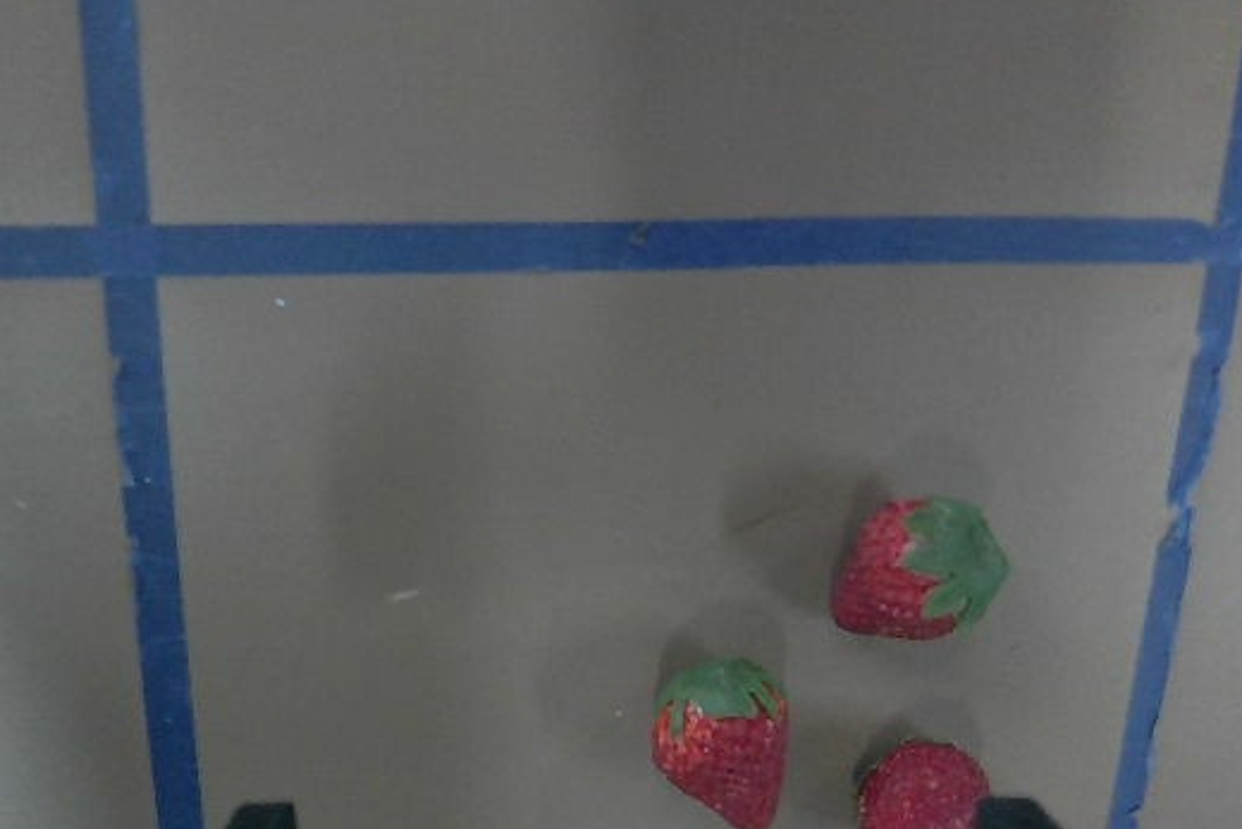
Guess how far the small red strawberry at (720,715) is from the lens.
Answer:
23.7 cm.
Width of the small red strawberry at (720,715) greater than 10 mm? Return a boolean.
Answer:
True
